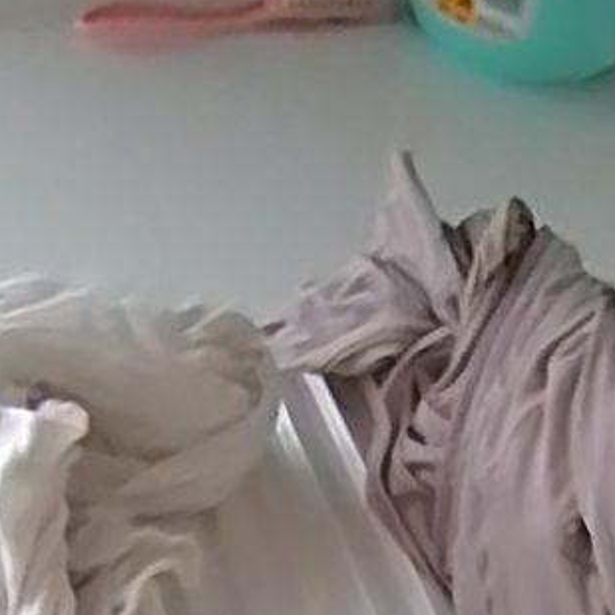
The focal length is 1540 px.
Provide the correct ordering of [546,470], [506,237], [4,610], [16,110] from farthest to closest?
[16,110] > [506,237] > [546,470] > [4,610]

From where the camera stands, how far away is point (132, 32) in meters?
0.892

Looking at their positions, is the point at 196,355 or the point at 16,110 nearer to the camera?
the point at 196,355

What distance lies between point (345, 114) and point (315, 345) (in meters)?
0.316

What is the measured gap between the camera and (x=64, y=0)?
0.927m

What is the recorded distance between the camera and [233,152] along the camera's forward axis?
3.084 feet

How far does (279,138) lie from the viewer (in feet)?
3.061

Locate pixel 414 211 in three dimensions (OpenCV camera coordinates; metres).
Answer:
(0.044, -0.039, 0.634)

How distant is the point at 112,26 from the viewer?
88.9cm

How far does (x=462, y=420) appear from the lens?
0.576 metres

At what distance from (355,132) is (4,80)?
0.212 m

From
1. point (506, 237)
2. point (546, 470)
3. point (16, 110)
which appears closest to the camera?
point (546, 470)

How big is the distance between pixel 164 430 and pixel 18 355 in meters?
0.062

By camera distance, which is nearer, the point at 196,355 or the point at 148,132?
the point at 196,355

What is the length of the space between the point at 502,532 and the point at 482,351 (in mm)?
78

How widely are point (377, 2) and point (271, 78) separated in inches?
3.44

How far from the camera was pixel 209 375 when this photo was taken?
0.568 metres

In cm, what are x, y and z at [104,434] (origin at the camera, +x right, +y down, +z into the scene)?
(-7.3, 4.6, 55.5)

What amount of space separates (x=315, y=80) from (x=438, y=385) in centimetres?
36.9

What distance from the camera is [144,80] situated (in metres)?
0.912

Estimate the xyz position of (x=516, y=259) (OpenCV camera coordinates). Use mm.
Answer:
(83, -19, 610)

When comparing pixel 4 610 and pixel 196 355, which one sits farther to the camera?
pixel 196 355

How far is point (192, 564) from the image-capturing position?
1.702 feet
